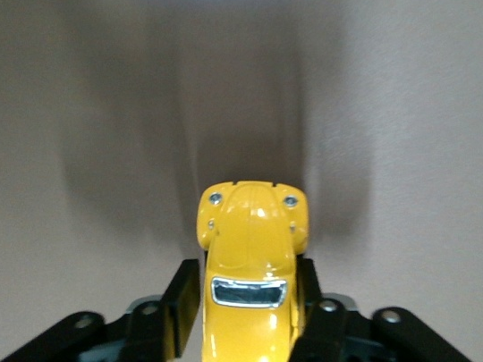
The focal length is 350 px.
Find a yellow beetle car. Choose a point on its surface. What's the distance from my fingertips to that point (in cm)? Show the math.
Where the fingertips would meet: pixel (247, 274), depth ≈ 16.4 cm
Yellow beetle car: pixel (251, 223), depth ≈ 13.2 cm
Forward = object depth - fingertip depth = 13.2 - 16.4 = -3.2 cm
Right of the fingertips ≈ 0.4 cm
Down from the fingertips ≈ -3.2 cm
Total distance = √(forward² + right² + down²) = √((-3.2)² + 0.4² + (-3.2)²) = 4.5 cm
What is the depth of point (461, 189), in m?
0.148
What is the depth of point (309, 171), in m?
0.150
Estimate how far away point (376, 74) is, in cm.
14.0
